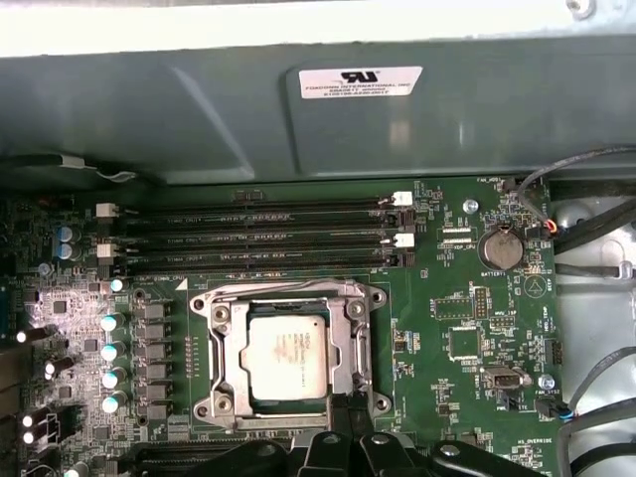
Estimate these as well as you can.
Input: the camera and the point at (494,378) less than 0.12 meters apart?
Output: no
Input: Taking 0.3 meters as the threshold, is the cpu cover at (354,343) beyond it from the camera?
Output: no
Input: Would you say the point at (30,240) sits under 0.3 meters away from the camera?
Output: yes
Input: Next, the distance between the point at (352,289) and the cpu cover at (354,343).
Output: 0.027 meters
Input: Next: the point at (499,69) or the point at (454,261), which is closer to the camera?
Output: the point at (499,69)
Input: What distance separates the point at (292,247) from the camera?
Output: 0.207 meters
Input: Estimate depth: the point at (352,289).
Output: 0.205 meters
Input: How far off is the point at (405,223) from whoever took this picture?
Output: 0.193 meters
